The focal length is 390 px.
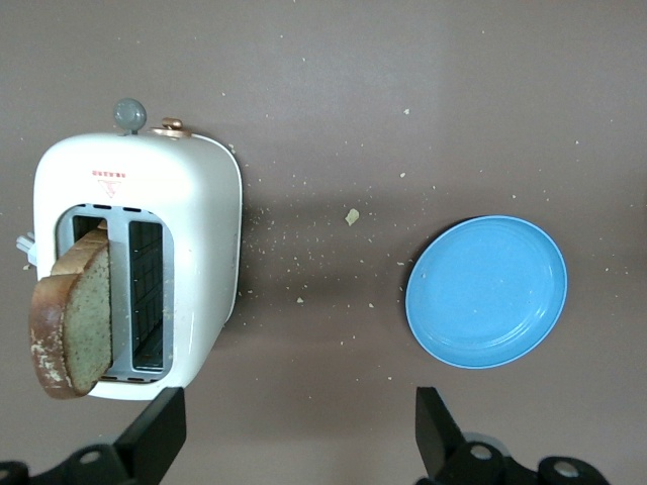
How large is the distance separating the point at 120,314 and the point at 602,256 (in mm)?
543

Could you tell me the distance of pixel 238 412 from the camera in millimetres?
527

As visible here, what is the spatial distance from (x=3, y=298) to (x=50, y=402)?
15.1 cm

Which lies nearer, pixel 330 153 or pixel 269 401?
pixel 330 153

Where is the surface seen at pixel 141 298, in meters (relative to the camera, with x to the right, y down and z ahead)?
(-0.157, 0.044, 0.328)

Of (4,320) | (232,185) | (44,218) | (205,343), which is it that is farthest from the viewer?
(4,320)

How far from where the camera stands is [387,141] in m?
0.44

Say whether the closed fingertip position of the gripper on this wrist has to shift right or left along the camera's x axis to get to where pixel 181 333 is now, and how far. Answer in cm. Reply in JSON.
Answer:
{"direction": "left", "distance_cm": 10.7}

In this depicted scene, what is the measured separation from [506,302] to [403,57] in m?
0.32

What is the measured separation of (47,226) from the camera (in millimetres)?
289

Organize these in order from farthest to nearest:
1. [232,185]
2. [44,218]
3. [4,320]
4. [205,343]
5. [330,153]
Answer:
[4,320] → [330,153] → [232,185] → [205,343] → [44,218]

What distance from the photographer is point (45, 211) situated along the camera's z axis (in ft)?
0.94

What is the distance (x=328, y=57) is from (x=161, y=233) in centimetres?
25.1

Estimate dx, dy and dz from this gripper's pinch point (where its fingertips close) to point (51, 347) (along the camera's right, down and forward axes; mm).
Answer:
(-163, 1, 79)

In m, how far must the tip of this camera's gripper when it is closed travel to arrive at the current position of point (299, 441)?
0.43

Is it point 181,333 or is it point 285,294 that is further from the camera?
point 285,294

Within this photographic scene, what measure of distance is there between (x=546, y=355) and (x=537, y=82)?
347 millimetres

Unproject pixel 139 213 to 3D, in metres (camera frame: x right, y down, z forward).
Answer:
(-0.141, -0.025, 0.292)

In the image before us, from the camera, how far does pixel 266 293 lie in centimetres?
48.3

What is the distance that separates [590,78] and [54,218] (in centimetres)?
54.3

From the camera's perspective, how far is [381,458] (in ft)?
1.83

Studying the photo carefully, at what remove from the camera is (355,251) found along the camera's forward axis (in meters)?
0.47

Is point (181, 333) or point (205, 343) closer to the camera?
point (181, 333)

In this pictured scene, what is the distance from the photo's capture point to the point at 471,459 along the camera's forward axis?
100mm

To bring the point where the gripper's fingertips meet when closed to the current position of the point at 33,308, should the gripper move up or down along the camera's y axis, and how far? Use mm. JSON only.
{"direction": "up", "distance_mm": 23}

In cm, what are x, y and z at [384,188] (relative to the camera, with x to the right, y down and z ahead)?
(6.7, -6.8, 45.5)

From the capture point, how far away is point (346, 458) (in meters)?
0.55
